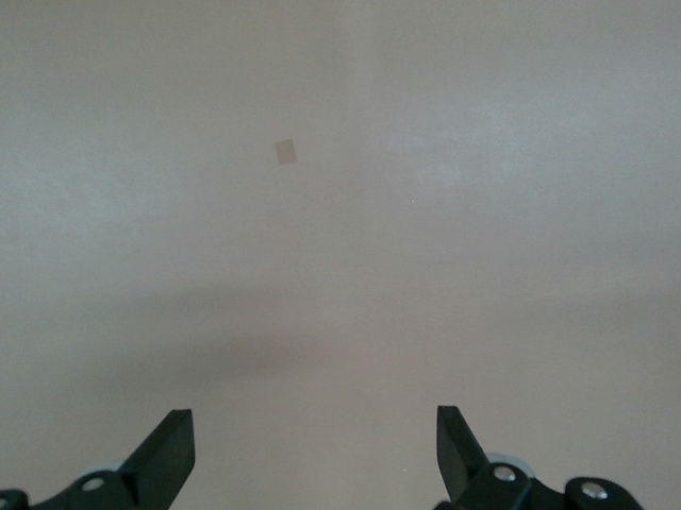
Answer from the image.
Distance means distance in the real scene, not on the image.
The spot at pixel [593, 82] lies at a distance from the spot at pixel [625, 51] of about 53 mm.
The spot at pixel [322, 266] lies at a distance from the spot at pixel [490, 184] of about 244 mm.
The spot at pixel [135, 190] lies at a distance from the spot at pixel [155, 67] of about 157 mm.
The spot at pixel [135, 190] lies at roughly 534 mm from the camera.
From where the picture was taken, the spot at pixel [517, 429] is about 581 mm away.
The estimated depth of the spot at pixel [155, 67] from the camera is 515 mm.
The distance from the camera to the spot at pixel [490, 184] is 537 mm.
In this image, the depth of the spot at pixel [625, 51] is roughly 518 mm.
